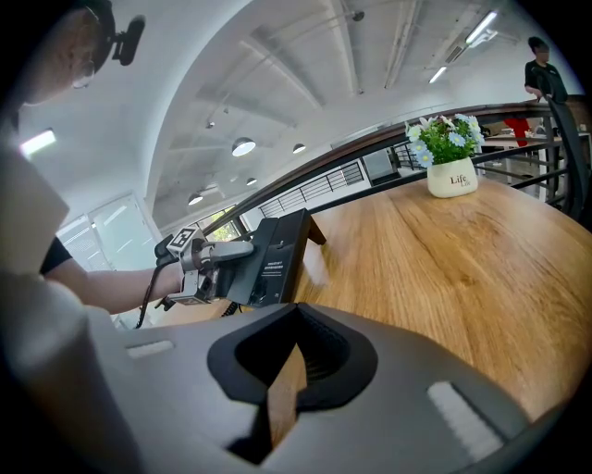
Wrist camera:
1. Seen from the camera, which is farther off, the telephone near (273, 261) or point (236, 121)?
point (236, 121)
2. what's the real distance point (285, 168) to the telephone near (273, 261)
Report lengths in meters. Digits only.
5.61
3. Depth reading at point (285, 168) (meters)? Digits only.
5.14
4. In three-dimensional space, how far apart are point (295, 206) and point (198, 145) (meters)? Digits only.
4.07
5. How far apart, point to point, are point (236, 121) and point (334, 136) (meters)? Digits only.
3.22
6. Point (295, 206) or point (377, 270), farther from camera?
point (295, 206)
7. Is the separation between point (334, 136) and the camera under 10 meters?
yes
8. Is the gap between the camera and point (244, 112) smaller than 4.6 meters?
yes
